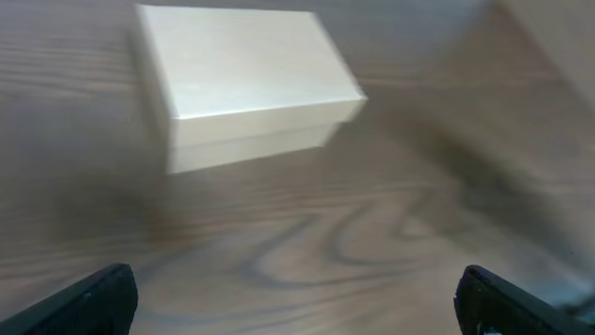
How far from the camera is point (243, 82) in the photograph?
31.3cm

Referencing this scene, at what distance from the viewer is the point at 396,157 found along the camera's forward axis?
0.48 m

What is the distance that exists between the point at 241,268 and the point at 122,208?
12.5 centimetres

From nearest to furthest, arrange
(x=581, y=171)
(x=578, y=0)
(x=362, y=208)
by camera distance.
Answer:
(x=362, y=208)
(x=581, y=171)
(x=578, y=0)

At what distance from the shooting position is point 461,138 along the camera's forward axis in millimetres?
562

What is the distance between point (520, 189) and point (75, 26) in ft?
2.19

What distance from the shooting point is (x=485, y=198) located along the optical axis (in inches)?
20.16

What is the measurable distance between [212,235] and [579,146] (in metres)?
0.75

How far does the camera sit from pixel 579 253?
0.53 m

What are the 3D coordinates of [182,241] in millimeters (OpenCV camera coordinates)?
(-108, 69, 325)

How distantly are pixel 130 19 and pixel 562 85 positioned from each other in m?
0.91

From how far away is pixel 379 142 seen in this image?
19.23 inches

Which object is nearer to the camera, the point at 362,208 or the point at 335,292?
the point at 335,292

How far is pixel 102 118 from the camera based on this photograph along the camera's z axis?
1.162ft

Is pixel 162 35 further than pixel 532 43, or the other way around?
pixel 532 43

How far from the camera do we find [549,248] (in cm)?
51.0

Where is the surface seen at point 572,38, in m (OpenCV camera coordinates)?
(0.662, -0.310, 0.827)

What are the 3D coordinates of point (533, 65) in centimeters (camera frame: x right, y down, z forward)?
(55.1, -23.8, 80.1)

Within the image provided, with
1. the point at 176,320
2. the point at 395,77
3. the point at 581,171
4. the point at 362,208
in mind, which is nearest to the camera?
the point at 176,320

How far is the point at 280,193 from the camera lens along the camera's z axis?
38.9 cm

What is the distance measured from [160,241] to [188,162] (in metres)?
0.08

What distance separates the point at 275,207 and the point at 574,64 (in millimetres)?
874

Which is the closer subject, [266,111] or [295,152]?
[266,111]
